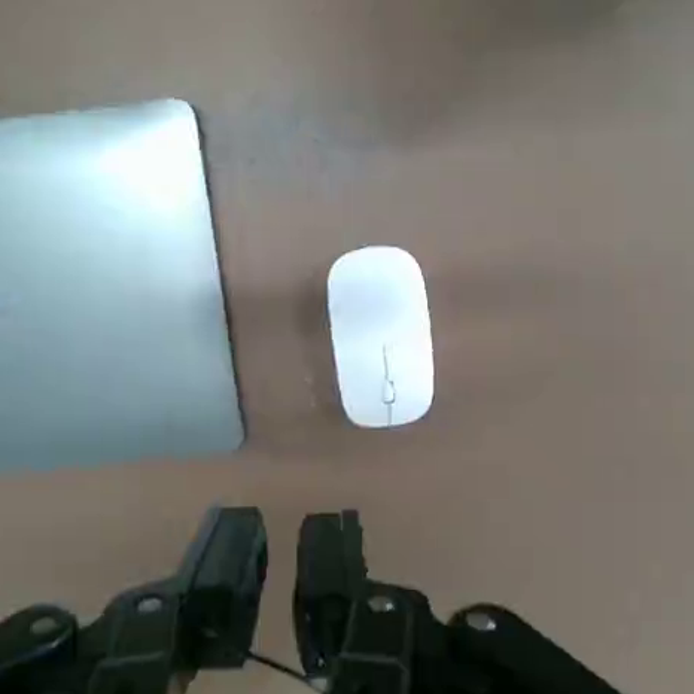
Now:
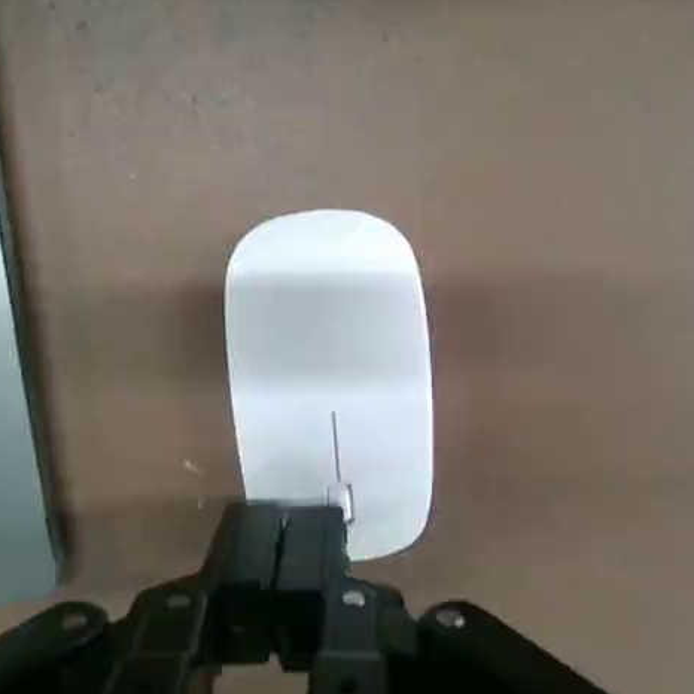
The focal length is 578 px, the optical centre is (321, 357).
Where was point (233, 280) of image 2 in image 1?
[330, 287]
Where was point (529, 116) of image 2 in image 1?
[472, 199]
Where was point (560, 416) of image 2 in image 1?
[499, 348]
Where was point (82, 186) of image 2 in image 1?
[254, 246]
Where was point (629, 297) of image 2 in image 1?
[530, 284]
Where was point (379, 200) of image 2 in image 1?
[399, 244]
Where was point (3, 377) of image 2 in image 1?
[218, 342]
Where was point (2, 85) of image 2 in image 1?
[215, 201]
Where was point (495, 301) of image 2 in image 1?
[460, 291]
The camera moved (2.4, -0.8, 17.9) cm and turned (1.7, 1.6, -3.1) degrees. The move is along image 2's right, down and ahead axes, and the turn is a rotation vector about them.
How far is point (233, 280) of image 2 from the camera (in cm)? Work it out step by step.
Same point in image 1: (330, 287)
Lens distortion: small
With the camera's turn undone = (330, 287) rotated by (-1.7, -1.6, 3.1) degrees = (317, 304)
Shift in x = 317 - 233 = 84 px
Pixels from centre = 317 - 321 = -4 px
Depth = (focal length * move right - pixels from centre * move ahead) / shift = (578 * 2.4 - (-4) * 17.9) / 84 = (1387.2 - (-71.6)) / 84 = 1458.8 / 84 = 17.4 cm
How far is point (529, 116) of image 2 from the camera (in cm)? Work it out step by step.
Same point in image 1: (472, 199)
Lens distortion: small
With the camera's turn undone = (472, 199) rotated by (-1.7, -1.6, 3.1) degrees = (462, 226)
Shift in y = 226 - 116 = 110 px
Pixels from centre = 226 - 357 = -131 px
Depth = (focal length * move down - pixels from centre * move ahead) / shift = (578 * (-0.8) - (-131) * 17.9) / 110 = (-462.4 - (-2344.9)) / 110 = 1882.5 / 110 = 17.1 cm
